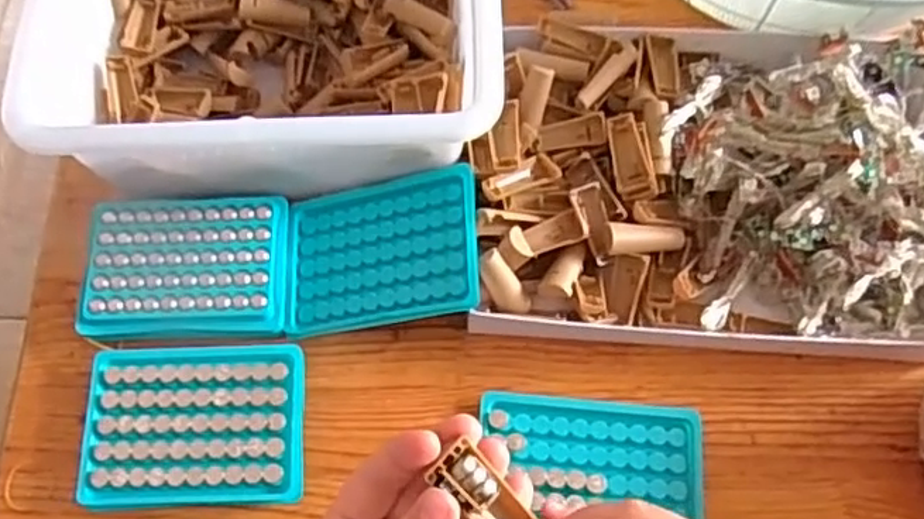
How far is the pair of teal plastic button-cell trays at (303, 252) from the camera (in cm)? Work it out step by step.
Edge pixels: (82, 286), (478, 244)
True size ≈ 25.4 cm
Size in pixels = √((478 − 82)² + (286 − 244)²) = 398 px
Focal length ≈ 810 px
Distance = focal length × true size / size in pixels = 810 × 25.4 / 398 = 51.7 cm
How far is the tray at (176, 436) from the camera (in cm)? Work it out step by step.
Edge pixels: (84, 426), (303, 426)
True size ≈ 13.3 cm
Size in pixels = 303 − 84 = 219 px
Distance = focal length × true size / size in pixels = 810 × 13.3 / 219 = 49.2 cm
